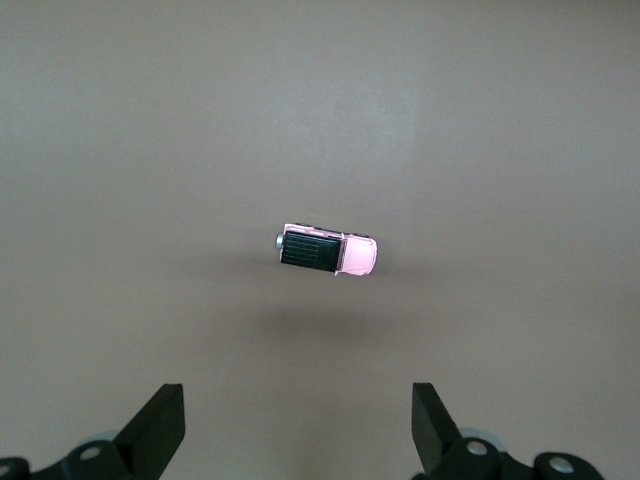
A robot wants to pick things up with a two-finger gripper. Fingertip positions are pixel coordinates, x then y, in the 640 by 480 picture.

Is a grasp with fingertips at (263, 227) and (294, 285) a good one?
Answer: No

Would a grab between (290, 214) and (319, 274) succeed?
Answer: Yes

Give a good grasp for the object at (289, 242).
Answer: [[324, 274], [332, 223]]

